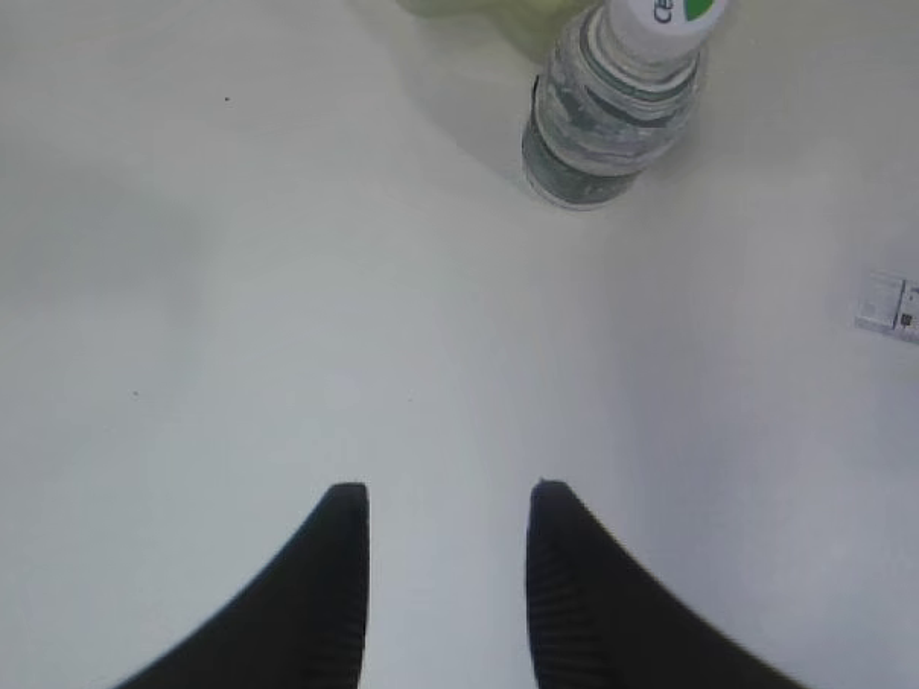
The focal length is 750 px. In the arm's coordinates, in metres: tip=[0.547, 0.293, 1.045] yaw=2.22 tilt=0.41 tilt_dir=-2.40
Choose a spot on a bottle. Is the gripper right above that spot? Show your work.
Bottle: pixel (620, 84)
Going straight down, the gripper lands at: (460, 431)
Gap right in the picture ~ 0.053 m
Gap up in the picture ~ 0.126 m
Picture right, in the arm's axes = (cos(yaw), sin(yaw)) = (cos(2.22), sin(2.22)) = (-0.605, 0.797)
Picture up, in the arm's axes = (-sin(yaw), cos(yaw)) = (-0.797, -0.605)
Move = gap right * picture right + gap up * picture up = 0.053 * (-0.605, 0.797) + 0.126 * (-0.797, -0.605) = (-0.132, -0.034) m
Goal = tip + move = (0.547, 0.293) + (-0.132, -0.034) = (0.415, 0.259) m
Distance to move = sqrt((-0.132)**2 + (-0.034)**2) = 0.136 m
Lined up (within 0.02 m)? 0.136 >= 0.02, so no
